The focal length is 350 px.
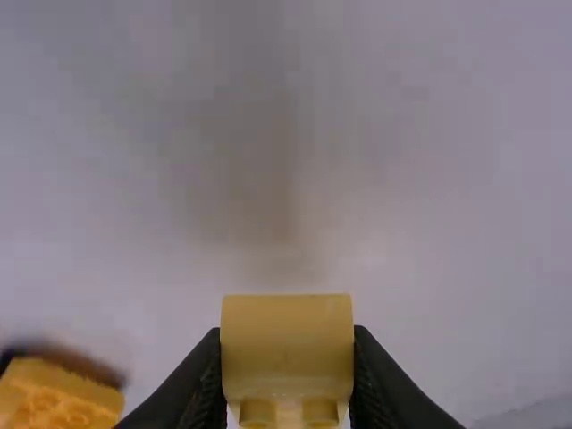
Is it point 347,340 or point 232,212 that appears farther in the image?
point 232,212

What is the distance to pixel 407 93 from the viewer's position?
3.71 inches

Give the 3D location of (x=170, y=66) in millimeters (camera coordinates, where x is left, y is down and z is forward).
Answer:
(29, -38, 86)

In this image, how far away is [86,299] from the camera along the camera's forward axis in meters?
0.139

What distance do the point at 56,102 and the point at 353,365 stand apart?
0.326 feet

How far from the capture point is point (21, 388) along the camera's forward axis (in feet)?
0.452

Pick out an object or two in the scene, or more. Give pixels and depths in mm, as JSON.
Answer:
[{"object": "block", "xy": [286, 349], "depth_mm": 80}]

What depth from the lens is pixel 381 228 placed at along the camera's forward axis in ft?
0.410

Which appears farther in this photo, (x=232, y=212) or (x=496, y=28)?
(x=232, y=212)

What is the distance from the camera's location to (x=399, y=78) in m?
0.091

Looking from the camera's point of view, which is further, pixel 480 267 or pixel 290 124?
pixel 480 267

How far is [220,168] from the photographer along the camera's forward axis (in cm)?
10.5

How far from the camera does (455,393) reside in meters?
0.219

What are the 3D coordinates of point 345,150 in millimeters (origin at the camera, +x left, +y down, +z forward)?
(-17, -20, 104)

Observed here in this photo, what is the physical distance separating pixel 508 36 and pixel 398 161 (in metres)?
0.041

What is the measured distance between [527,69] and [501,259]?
0.254 ft

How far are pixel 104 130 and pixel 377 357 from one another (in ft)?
0.294

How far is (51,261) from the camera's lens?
12.4 centimetres
